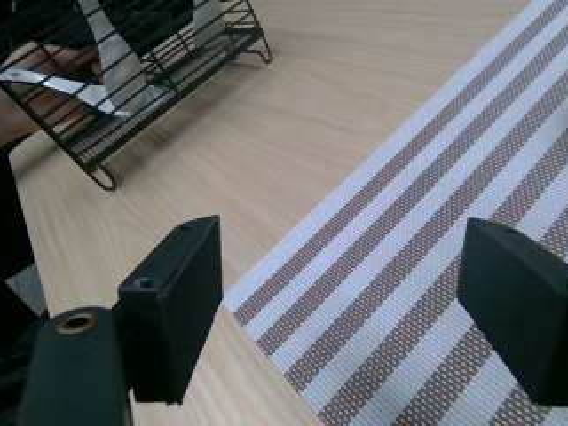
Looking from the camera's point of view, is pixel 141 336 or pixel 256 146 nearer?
pixel 141 336

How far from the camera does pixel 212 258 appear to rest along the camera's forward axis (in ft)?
0.307

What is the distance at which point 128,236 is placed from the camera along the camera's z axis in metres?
0.282

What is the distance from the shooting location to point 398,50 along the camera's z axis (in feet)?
0.991

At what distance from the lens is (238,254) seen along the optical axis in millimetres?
224

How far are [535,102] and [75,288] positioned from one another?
30.7 cm

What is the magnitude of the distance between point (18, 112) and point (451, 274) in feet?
1.460

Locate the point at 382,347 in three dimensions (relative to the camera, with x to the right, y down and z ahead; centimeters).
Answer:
(4.0, 5.4, 15.4)

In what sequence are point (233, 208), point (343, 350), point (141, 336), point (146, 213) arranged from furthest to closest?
point (146, 213), point (233, 208), point (343, 350), point (141, 336)

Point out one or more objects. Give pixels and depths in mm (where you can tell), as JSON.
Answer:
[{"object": "placemat", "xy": [462, 197], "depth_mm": 185}, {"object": "basket", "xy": [148, 61]}]

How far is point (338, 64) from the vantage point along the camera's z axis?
32.6 centimetres

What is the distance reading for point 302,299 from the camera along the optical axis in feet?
0.608

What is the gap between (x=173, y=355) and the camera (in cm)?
7.0

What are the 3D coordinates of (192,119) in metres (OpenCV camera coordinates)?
(-0.087, -0.089, 0.372)

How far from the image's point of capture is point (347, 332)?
0.164 metres

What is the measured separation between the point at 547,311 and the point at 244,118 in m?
0.295

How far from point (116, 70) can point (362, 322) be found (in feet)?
0.905

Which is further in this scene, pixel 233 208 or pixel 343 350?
pixel 233 208
